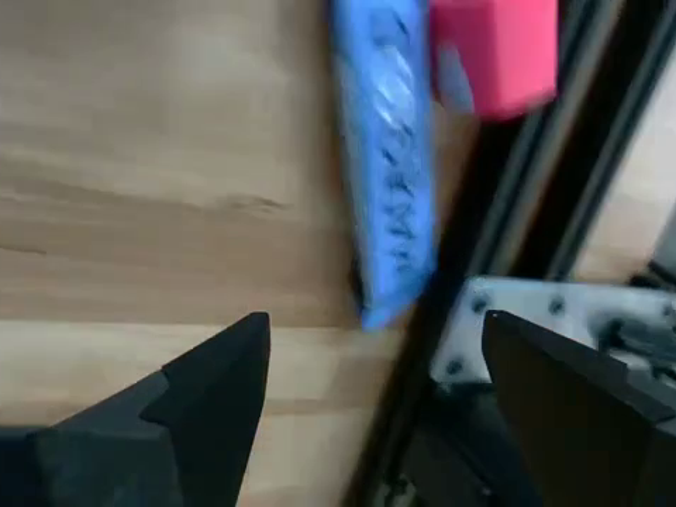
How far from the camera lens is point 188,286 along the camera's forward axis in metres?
0.16

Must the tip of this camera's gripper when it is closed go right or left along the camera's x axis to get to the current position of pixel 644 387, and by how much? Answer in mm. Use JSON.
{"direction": "right", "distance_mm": 35}

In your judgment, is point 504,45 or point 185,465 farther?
point 504,45

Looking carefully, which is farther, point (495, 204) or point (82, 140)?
point (495, 204)

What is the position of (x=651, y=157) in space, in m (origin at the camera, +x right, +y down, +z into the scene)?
(0.171, -0.053, 0.246)

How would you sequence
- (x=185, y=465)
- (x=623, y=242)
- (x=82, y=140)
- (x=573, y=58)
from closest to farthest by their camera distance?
(x=185, y=465)
(x=82, y=140)
(x=573, y=58)
(x=623, y=242)

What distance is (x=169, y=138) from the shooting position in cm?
13.6

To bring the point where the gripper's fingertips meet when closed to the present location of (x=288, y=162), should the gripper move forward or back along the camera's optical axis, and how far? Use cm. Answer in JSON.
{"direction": "forward", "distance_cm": 4.7}

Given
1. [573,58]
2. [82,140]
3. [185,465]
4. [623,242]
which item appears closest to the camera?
[185,465]

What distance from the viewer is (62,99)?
0.395 feet

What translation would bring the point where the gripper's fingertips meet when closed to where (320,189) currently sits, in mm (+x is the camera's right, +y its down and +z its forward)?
(-18, -42, 57)

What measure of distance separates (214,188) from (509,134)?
0.12 meters

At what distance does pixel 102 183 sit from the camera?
13.2cm

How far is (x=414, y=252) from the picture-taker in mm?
180

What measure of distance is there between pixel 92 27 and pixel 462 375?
188 millimetres

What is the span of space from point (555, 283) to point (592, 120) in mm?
75

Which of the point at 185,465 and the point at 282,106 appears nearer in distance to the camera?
the point at 185,465

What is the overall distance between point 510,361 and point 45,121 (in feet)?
0.42

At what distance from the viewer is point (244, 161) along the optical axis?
149mm

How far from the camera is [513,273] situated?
21.0 centimetres

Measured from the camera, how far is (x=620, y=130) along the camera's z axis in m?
0.20

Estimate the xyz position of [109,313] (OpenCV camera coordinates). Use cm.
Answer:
(-7.4, 1.9, 14.8)

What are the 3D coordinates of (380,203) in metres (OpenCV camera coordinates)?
(0.015, -0.018, 0.162)

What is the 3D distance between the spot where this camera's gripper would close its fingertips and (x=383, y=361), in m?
0.11

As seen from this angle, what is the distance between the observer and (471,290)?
0.19m

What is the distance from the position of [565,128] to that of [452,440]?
137 millimetres

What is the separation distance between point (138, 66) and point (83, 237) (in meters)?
0.05
